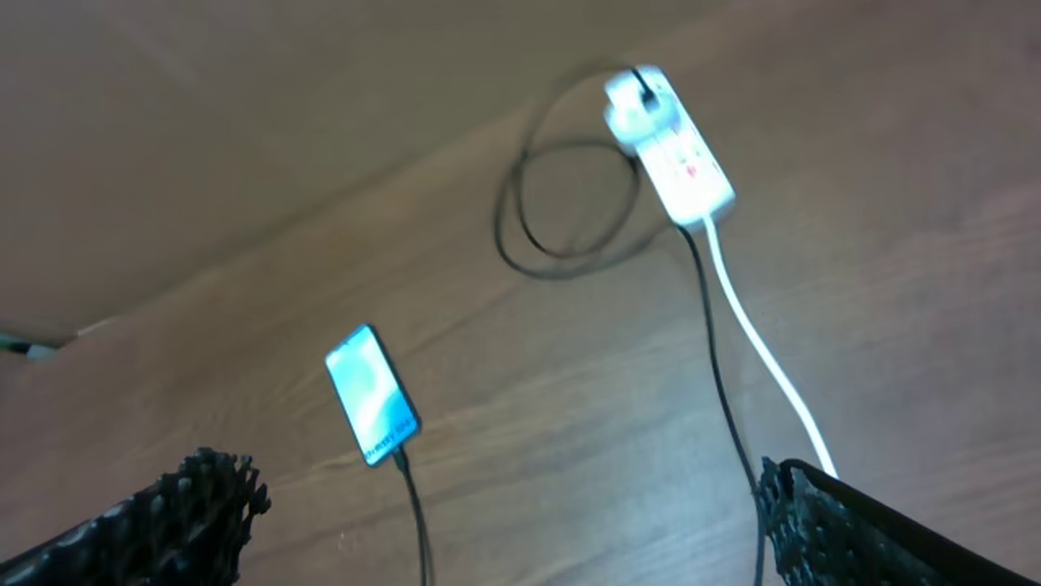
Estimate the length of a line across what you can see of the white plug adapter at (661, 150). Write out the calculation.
True size ≈ 6.5 cm
Endpoints: (642, 162), (696, 129)
Size in the image = √((696 - 642)² + (162 - 129)²) = 63 px
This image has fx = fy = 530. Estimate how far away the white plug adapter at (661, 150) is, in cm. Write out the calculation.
Depth = focal length × true size / size in the image = 530 × 6.5 / 63 = 54.7 cm
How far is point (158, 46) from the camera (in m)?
0.546
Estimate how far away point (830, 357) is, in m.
0.439
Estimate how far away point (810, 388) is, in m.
0.436
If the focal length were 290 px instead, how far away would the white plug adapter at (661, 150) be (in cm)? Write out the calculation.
Depth = focal length × true size / size in the image = 290 × 6.5 / 63 = 29.9 cm
